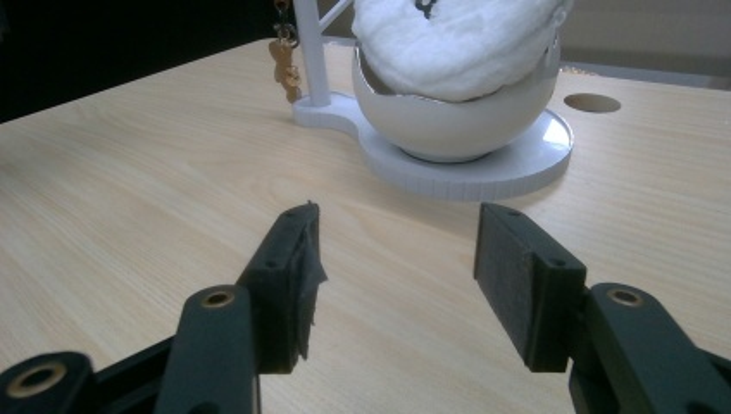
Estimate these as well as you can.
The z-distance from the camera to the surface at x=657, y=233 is 21cm.
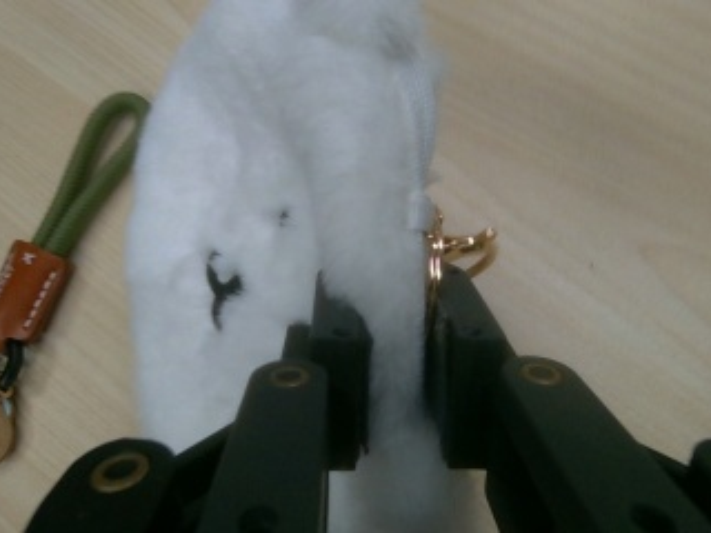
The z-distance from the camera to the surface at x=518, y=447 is 6cm.
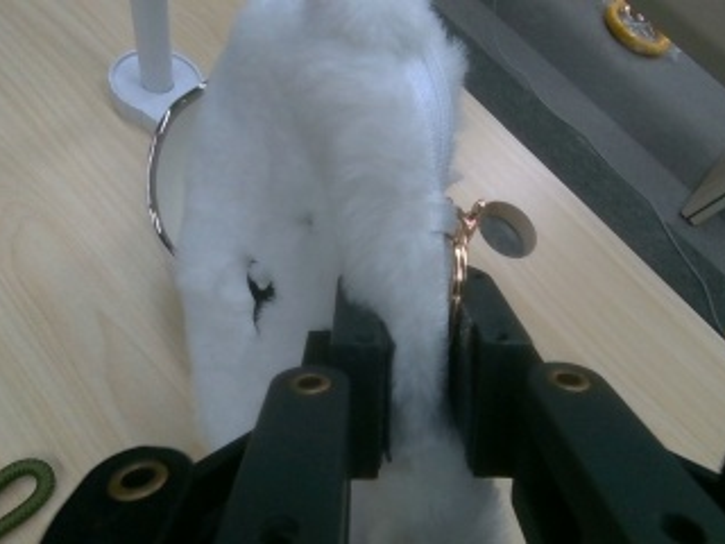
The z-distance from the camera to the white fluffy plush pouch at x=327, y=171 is 10cm.
